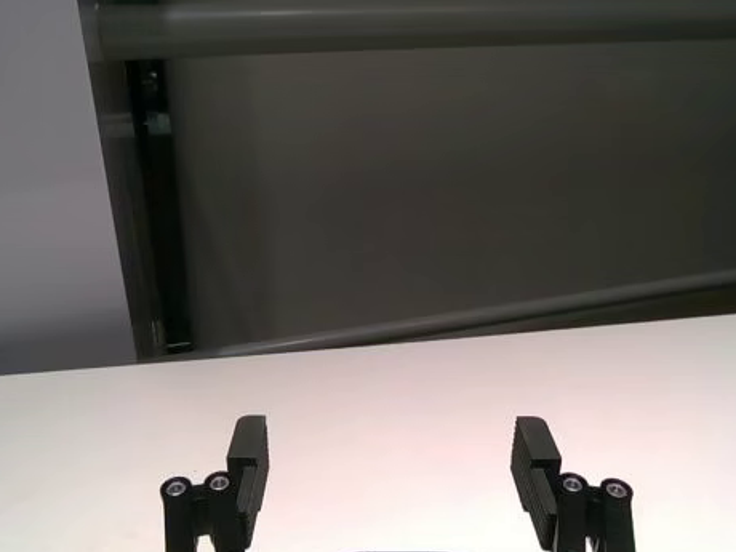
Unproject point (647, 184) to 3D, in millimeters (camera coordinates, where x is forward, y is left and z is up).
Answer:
(1027, -457, 149)

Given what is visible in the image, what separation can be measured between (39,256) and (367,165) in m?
0.51

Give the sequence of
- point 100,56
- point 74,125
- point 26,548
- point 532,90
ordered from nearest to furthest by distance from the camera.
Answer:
point 26,548 → point 74,125 → point 100,56 → point 532,90

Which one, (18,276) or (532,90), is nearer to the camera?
(18,276)

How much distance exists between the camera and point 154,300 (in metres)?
0.83

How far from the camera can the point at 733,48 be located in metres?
0.99

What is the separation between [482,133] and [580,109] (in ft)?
0.54

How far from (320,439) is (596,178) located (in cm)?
78.4

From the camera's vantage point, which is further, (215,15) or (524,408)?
(215,15)

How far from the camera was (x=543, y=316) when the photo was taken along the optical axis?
0.84m

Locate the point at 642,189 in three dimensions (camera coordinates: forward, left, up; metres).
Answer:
(1.028, -0.449, 0.142)

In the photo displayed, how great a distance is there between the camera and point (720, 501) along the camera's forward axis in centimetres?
30.6

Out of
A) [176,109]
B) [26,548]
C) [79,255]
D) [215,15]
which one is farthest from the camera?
[176,109]

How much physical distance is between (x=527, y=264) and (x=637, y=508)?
0.73m

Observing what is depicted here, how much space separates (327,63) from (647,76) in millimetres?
503

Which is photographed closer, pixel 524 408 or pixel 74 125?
pixel 524 408

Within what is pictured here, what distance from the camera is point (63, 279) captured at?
0.46 metres

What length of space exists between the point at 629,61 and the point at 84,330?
33.47 inches

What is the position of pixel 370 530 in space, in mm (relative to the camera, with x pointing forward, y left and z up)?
(292, -1, -118)

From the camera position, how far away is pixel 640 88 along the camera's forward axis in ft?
3.15

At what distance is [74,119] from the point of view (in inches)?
16.85

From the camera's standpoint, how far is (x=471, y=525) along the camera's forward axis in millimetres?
294

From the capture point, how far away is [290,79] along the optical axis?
0.81 meters
